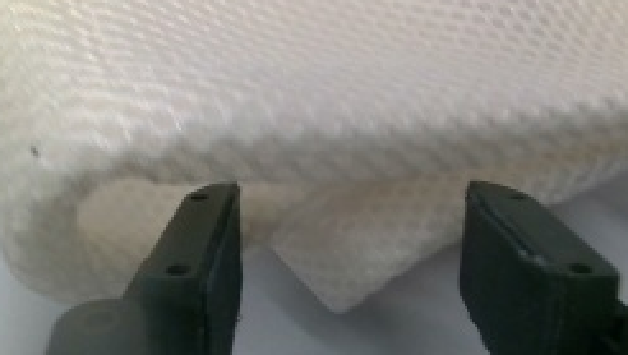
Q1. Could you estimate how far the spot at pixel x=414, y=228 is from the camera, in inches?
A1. 4.6

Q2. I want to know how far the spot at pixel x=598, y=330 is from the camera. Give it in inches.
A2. 2.8

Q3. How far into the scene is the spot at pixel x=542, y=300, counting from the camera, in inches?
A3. 2.8

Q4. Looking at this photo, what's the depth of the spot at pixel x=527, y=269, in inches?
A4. 3.0

